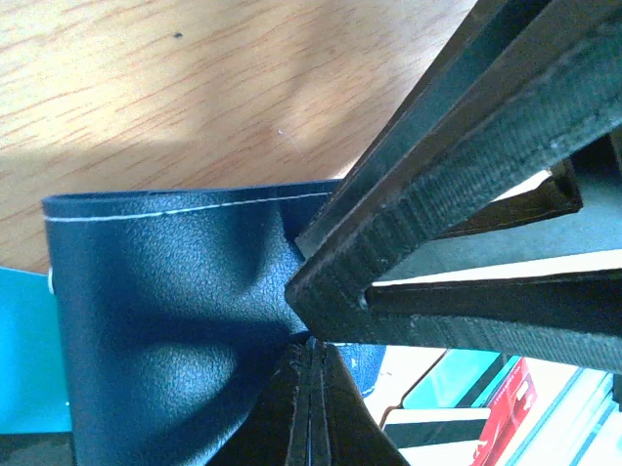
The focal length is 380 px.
Estimate how far pixel (231, 179) lies from pixel (195, 312) in the physical scene. [inches] Just the number. 1.3
Please determine whether pixel (49, 82) is closer to the camera than pixel (231, 179). Write 1 for yes and 0 for no. 1
Tell me the distance from the camera to pixel (160, 255). [inches] Just the number. 3.0
Find the depth of pixel (185, 59). [inches] Just the number. 3.3
Give me the depth of pixel (195, 312). [inches] Just the number. 3.3
How far away from the viewer does pixel (422, 105) sit? [inches] Just the number. 3.0
